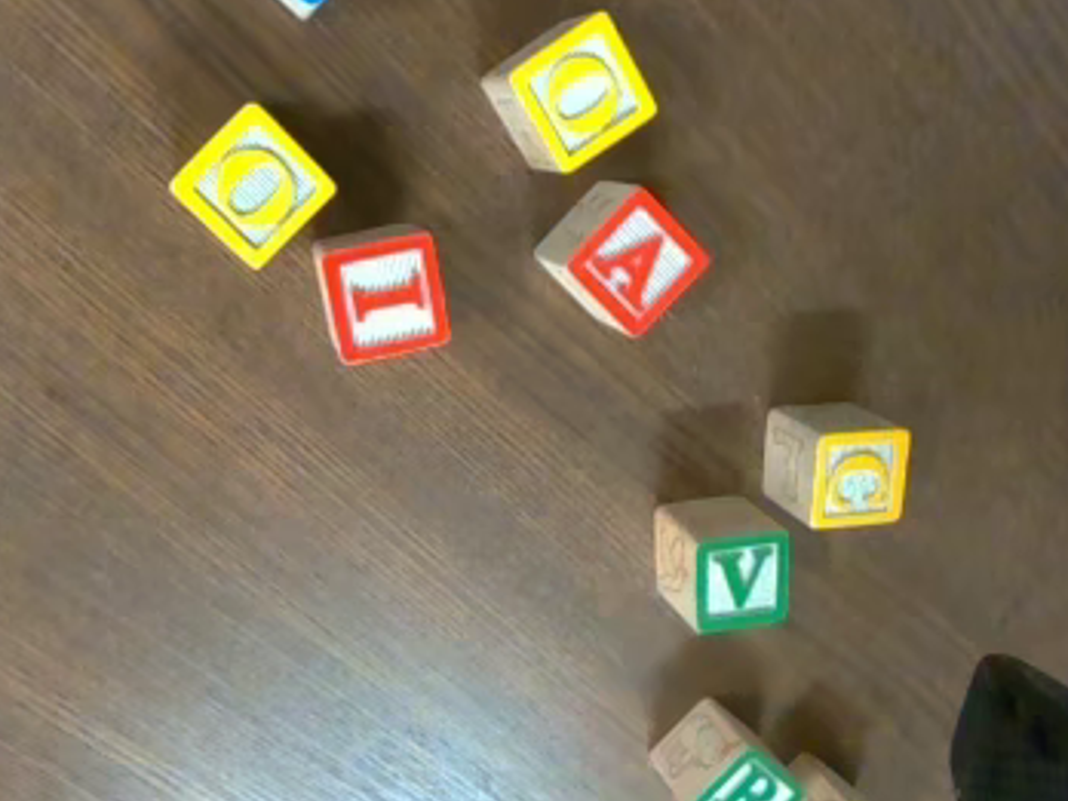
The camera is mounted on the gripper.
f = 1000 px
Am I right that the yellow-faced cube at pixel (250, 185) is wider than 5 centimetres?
No
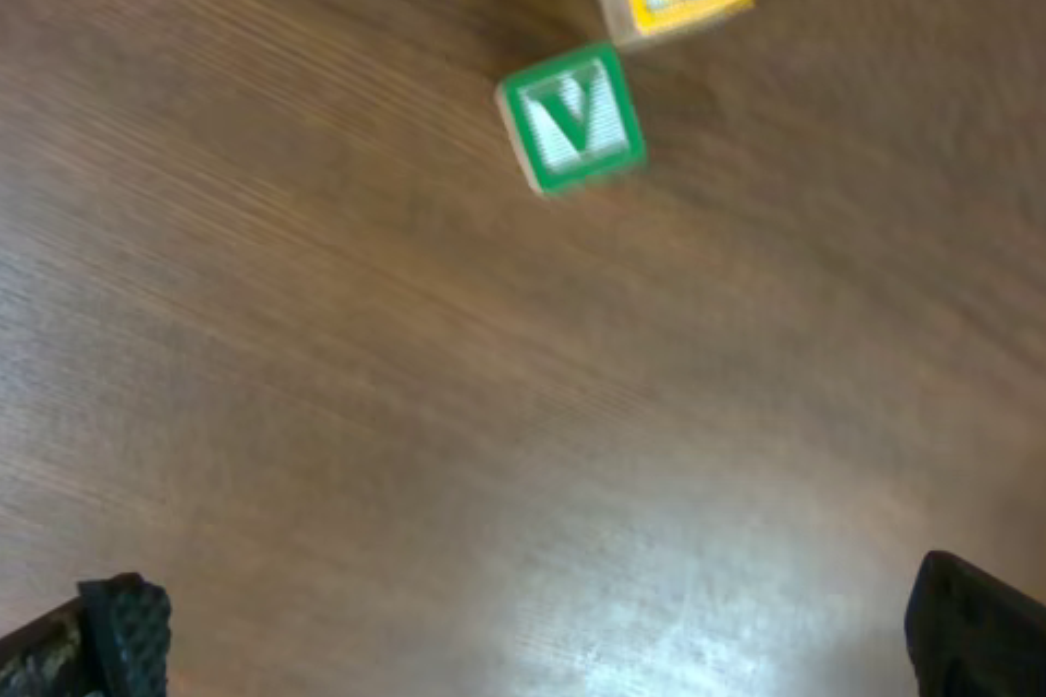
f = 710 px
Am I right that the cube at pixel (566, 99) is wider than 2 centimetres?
Yes
